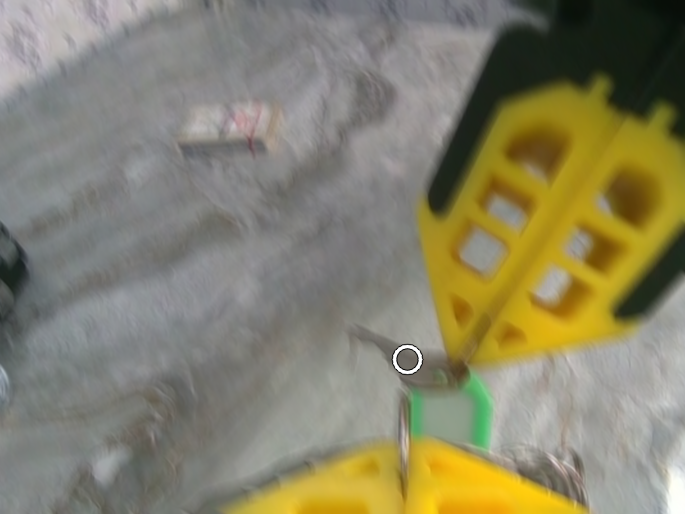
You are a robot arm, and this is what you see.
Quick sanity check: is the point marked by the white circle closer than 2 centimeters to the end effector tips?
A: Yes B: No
B
